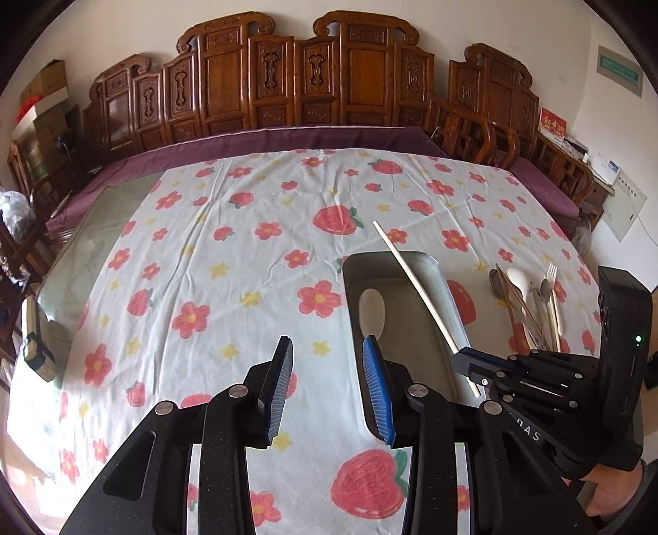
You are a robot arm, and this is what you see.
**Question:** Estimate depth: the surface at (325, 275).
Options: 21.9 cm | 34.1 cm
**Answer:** 34.1 cm

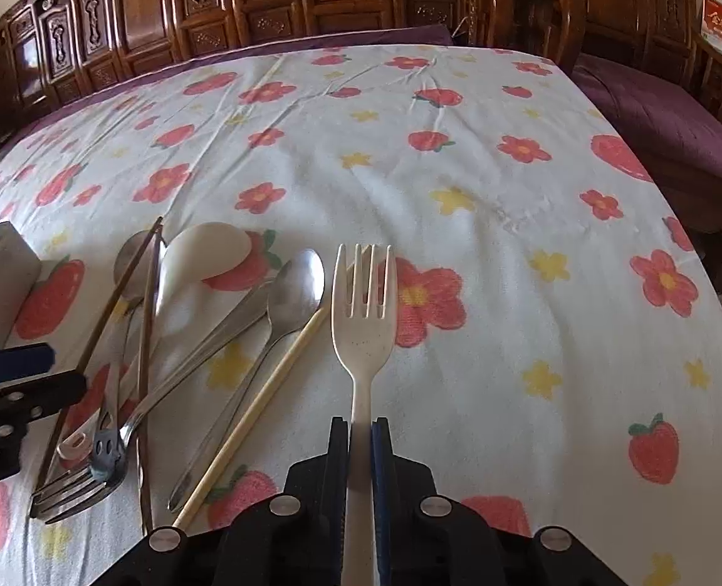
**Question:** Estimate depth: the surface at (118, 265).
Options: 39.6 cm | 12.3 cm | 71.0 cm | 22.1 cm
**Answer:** 22.1 cm

